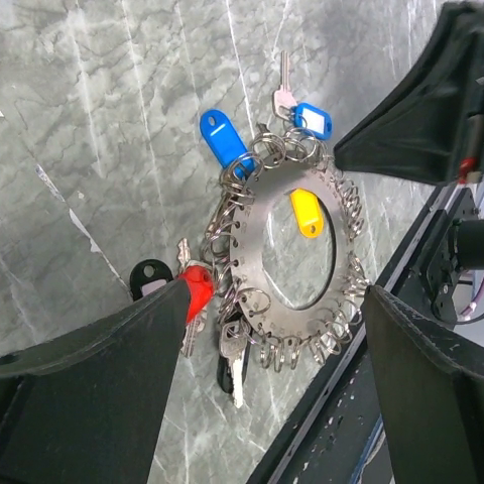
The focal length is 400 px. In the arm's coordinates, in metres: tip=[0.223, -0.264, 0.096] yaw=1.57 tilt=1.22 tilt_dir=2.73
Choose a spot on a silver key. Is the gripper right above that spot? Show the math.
Silver key: at (285, 103)
Where the gripper would land: (158, 294)
Error right in the image ≈ 0.087 m
Error up in the image ≈ 0.140 m
Image right, in the arm's axes = (cos(yaw), sin(yaw)) = (cos(1.57), sin(1.57)) = (0.001, 1.000)
Image up, in the arm's axes = (-sin(yaw), cos(yaw)) = (-1.000, 0.001)
Move = error right · image right + error up · image up = 0.087 · (0.001, 1.000) + 0.140 · (-1.000, 0.001) = (-0.140, 0.087) m
New position = tip + move = (0.223, -0.264) + (-0.140, 0.087) = (0.083, -0.177) m
Length of the move = √((-0.140)² + 0.087²) = 0.165 m
Lined up (within 0.02 m)? 0.165 ≥ 0.02, so no
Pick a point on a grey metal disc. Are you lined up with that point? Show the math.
Grey metal disc: at (285, 322)
Where the gripper would land: (158, 294)
Error right in the image ≈ 0.099 m
Error up in the image ≈ -0.017 m
Image right, in the arm's axes = (cos(yaw), sin(yaw)) = (cos(1.57), sin(1.57)) = (0.001, 1.000)
Image up, in the arm's axes = (-sin(yaw), cos(yaw)) = (-1.000, 0.001)
Move = error right · image right + error up · image up = 0.099 · (0.001, 1.000) + (-0.017) · (-1.000, 0.001) = (0.017, 0.099) m
New position = tip + move = (0.223, -0.264) + (0.017, 0.099) = (0.240, -0.165) m
Length of the move = √(0.017² + 0.099²) = 0.100 m
Lined up (within 0.02 m)? 0.100 ≥ 0.02, so no
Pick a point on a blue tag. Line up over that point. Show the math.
Blue tag: at (310, 118)
Where the gripper would land: (158, 294)
Error right in the image ≈ 0.110 m
Error up in the image ≈ 0.136 m
Image right, in the arm's axes = (cos(yaw), sin(yaw)) = (cos(1.57), sin(1.57)) = (0.001, 1.000)
Image up, in the arm's axes = (-sin(yaw), cos(yaw)) = (-1.000, 0.001)
Move = error right · image right + error up · image up = 0.110 · (0.001, 1.000) + 0.136 · (-1.000, 0.001) = (-0.136, 0.110) m
New position = tip + move = (0.223, -0.264) + (-0.136, 0.110) = (0.087, -0.154) m
Length of the move = √((-0.136)² + 0.110²) = 0.175 m
Lined up to begin with (within 0.02 m)? 0.175 ≥ 0.02, so no
